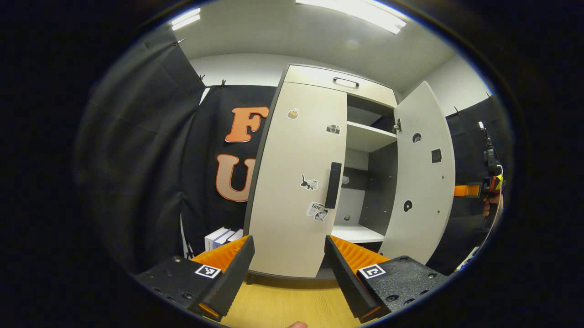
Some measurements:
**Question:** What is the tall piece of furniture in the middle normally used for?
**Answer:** It is used for storing things on shelves behind doors.

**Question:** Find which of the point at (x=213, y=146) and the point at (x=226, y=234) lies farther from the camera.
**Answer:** My answer is the point at (x=213, y=146).

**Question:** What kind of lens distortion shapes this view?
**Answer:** Fisheye distortion

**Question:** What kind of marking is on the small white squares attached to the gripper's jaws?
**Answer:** Black-and-white fiducial marker patterns

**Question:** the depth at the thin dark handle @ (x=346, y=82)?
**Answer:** Estimated at 48.2 cm.

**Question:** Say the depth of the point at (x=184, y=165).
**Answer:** The depth is 74.0 cm.

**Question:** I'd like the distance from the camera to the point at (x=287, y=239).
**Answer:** Around 38.2 cm.

